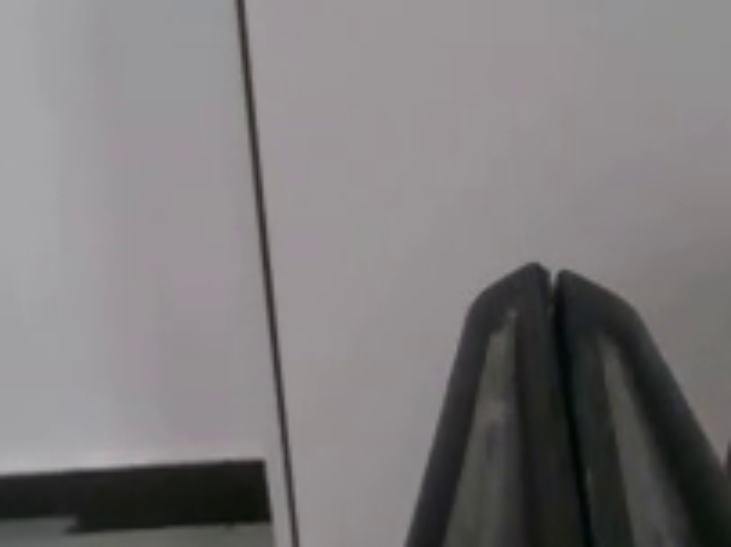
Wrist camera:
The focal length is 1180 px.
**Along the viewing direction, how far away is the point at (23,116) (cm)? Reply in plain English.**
The depth of the point at (23,116) is 91.4 centimeters.

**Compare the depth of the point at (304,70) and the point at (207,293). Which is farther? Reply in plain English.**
Comparing the point at (207,293) and the point at (304,70), the more distant object is the point at (207,293).

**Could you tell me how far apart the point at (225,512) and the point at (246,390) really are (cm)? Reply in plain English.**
The point at (225,512) and the point at (246,390) are 15.2 centimeters apart.

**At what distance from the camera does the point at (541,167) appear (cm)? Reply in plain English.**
The z-distance from the camera to the point at (541,167) is 57.6 centimeters.

